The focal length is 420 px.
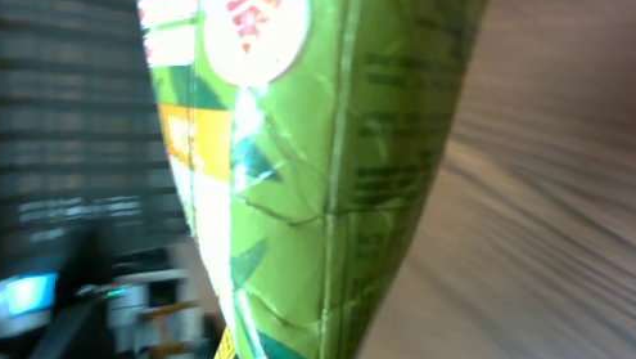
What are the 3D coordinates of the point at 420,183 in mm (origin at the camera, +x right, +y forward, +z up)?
(16, 67, -1)

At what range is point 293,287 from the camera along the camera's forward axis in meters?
0.06

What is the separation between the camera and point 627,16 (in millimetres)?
160

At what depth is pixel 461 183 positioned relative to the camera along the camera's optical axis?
0.22m

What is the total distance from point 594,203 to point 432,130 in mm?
137

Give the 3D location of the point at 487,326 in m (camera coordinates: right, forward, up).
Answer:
(0.083, 0.206, -0.072)

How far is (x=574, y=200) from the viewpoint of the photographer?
0.17m

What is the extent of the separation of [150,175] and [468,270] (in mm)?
453

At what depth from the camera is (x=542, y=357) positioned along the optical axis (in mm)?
183

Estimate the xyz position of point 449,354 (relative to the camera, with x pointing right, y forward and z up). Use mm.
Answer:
(71, 226, -95)

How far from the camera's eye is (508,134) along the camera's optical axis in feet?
0.65

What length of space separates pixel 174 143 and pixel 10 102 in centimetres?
59.6

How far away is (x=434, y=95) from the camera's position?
64mm

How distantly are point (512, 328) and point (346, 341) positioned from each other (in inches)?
6.47

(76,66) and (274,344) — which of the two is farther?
(76,66)

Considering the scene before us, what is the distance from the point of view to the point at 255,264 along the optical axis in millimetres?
61

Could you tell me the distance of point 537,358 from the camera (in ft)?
0.61

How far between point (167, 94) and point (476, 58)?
0.18 m

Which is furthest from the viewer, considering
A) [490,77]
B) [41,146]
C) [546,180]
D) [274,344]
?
[41,146]

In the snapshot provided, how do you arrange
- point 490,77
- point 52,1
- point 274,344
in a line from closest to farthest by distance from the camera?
1. point 274,344
2. point 490,77
3. point 52,1

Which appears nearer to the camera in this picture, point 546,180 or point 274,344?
point 274,344

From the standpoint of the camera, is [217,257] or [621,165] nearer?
[217,257]

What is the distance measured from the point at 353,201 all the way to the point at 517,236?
161mm
